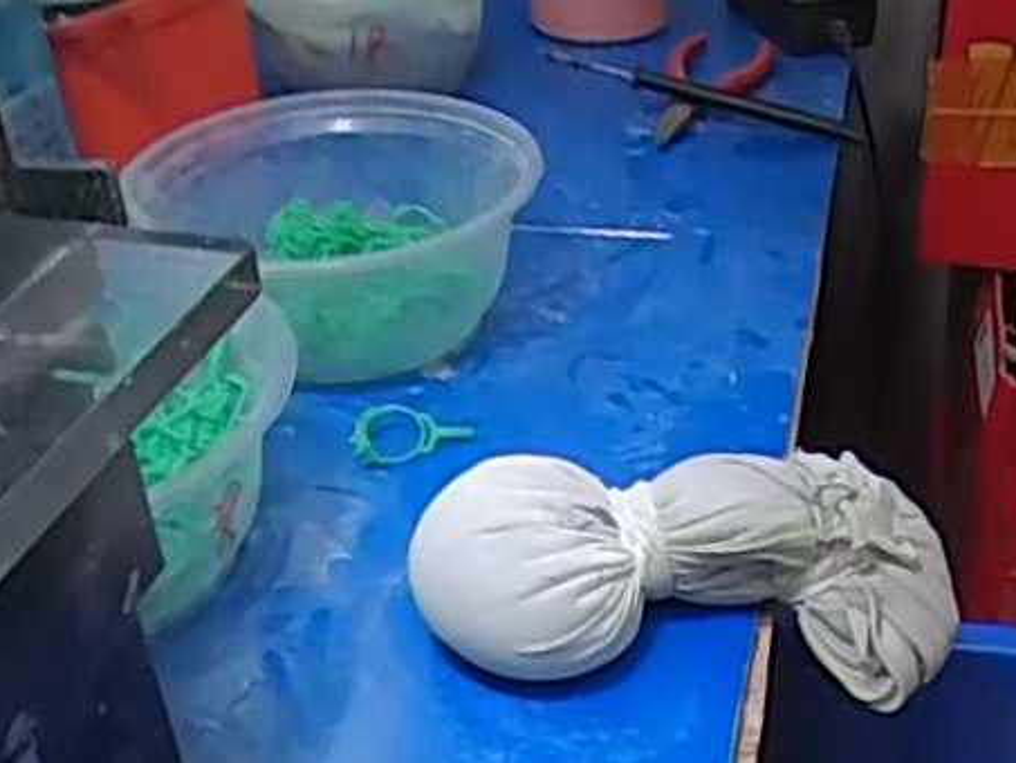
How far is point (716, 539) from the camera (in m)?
0.310
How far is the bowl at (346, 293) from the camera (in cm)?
45.5
